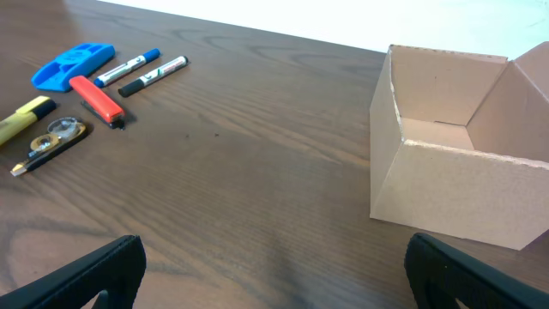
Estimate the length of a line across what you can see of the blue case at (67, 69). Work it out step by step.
True span ≈ 13.9 cm
Edges: (40, 89), (105, 44)
Span in the image = √((105 - 40)² + (89 - 44)²) = 79 px
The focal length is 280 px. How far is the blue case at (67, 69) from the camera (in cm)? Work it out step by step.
Distance from the camera = focal length · true span / span in the image = 280 · 13.9 / 79 = 49.3 cm
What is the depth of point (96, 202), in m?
0.280
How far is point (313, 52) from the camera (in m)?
0.551
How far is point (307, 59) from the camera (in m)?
0.528
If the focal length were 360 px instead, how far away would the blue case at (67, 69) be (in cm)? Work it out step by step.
Distance from the camera = focal length · true span / span in the image = 360 · 13.9 / 79 = 63.3 cm
